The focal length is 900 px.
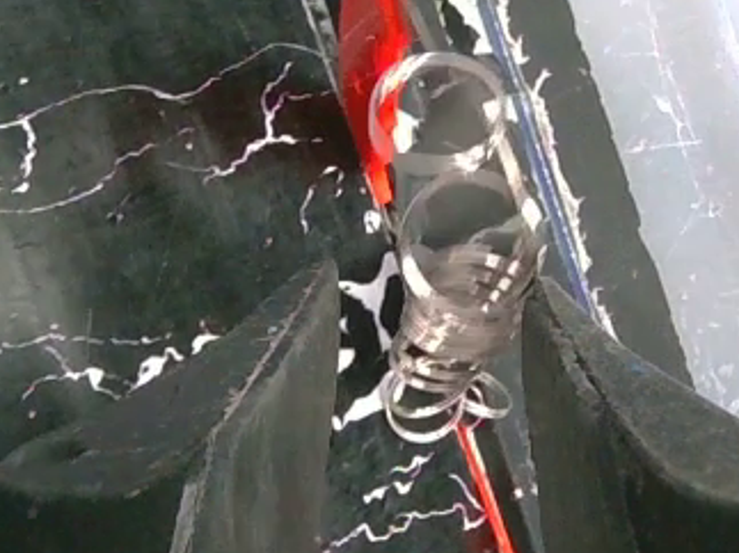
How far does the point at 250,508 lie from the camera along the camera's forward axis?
0.087 m

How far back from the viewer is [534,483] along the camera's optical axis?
296 mm

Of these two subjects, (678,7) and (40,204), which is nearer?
(40,204)

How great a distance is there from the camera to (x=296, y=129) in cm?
24.2

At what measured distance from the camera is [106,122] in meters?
0.205

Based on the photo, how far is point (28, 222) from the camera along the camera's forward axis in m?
0.190

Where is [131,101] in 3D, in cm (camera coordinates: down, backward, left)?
(-4.1, -21.0, 5.5)

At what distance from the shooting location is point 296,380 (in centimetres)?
11.1

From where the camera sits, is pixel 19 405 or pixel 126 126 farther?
pixel 126 126

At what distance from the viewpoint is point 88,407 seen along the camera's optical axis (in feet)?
0.639

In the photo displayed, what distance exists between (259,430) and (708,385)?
1.078ft

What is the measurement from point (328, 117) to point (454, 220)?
0.365 feet

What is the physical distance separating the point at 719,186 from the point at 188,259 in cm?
29.6

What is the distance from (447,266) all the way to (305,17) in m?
0.129

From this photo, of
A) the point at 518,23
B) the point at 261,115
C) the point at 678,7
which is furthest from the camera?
the point at 678,7

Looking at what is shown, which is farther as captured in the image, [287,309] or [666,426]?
[287,309]

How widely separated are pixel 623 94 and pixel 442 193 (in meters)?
0.244

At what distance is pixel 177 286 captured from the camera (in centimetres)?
21.2

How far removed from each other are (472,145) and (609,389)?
0.068 metres

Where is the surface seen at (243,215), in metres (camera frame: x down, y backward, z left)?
(-0.016, -0.227, 0.031)

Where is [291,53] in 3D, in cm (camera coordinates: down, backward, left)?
(-6.1, -24.4, 2.1)

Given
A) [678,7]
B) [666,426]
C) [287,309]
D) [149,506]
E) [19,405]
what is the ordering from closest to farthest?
[149,506] → [666,426] → [287,309] → [19,405] → [678,7]

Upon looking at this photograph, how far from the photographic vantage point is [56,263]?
0.634 ft
